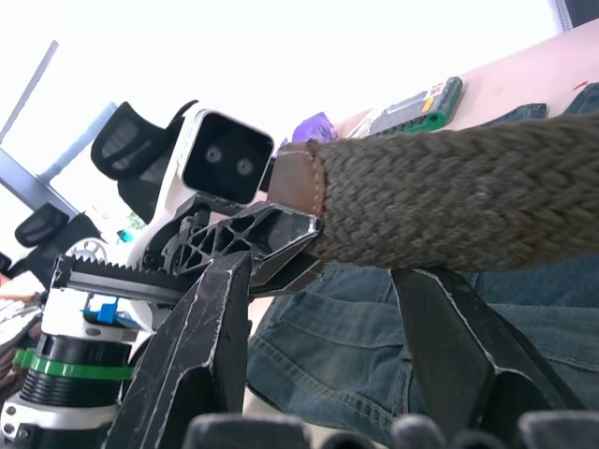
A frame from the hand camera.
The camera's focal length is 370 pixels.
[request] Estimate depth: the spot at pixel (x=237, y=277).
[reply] Around 79 mm
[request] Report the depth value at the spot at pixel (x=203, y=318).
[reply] Around 67 mm
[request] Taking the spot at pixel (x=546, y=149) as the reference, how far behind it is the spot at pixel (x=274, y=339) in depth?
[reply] Around 303 mm
